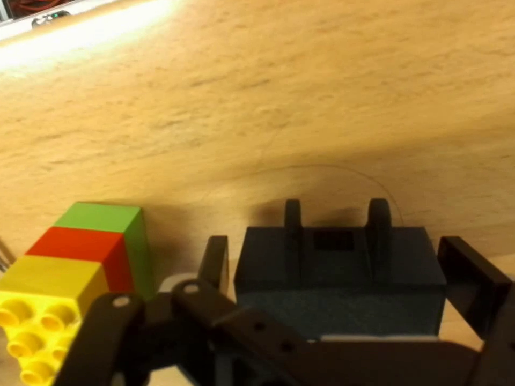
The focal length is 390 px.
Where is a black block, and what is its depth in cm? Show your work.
Position in the image: (342, 280)
Edge pixels: (236, 270), (439, 267)
Apparent size = √((439 - 236)² + (270 - 267)²) = 203 px
True size ≈ 7.0 cm
Distance from the camera = focal length · true size / apparent size = 390 · 7.0 / 203 = 13.4 cm
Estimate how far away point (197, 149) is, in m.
0.161
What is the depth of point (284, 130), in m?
0.152
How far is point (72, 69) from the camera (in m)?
0.151
